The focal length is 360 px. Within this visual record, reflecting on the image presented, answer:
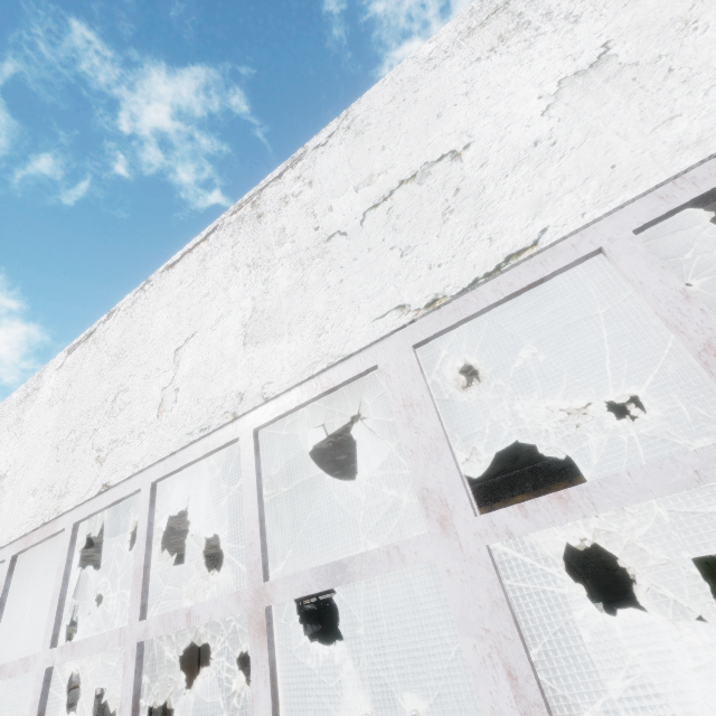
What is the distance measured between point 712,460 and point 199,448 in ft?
10.6

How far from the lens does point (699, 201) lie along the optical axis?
5.88ft

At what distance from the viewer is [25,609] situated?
12.3 metres

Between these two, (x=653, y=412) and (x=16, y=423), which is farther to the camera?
(x=653, y=412)

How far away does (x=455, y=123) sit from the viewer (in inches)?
110

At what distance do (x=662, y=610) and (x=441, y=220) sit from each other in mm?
17399

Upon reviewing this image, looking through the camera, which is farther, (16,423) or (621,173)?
(16,423)

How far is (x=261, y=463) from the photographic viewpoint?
107 inches

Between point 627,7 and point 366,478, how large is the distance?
40.4 ft

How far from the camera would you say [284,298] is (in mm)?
3150

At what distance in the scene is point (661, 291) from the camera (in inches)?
66.5

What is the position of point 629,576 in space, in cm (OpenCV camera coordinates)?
(1098, 885, 1448)

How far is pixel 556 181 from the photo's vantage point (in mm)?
2150

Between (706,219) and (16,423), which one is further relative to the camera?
(16,423)

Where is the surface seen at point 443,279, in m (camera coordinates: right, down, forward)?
(0.56, -0.51, 2.33)

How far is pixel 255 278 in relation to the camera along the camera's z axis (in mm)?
3514

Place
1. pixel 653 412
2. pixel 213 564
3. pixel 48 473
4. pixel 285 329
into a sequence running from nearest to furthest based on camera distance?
pixel 285 329 < pixel 48 473 < pixel 653 412 < pixel 213 564

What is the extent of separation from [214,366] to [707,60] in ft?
12.8

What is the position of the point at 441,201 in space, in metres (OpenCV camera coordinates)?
(0.60, -1.13, 2.58)

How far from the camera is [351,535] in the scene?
70.1ft

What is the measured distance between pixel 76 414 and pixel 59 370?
141 cm

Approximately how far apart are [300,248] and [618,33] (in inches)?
104

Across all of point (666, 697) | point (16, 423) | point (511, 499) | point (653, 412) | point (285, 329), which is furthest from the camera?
point (653, 412)
